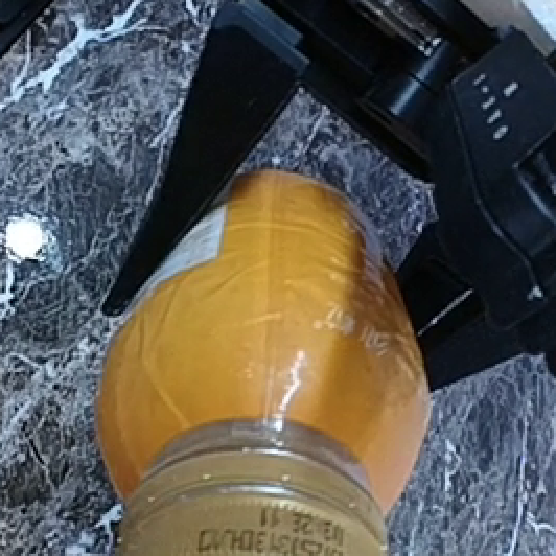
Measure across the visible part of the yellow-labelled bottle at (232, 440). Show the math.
Physical span ≈ 5.6 cm
Edge pixels: (98, 416), (410, 473)
Span in the image = sqrt((410 - 98)^2 + (473 - 416)^2) = 317 px
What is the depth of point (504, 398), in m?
0.642
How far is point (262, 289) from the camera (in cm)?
12.0
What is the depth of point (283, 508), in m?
0.085
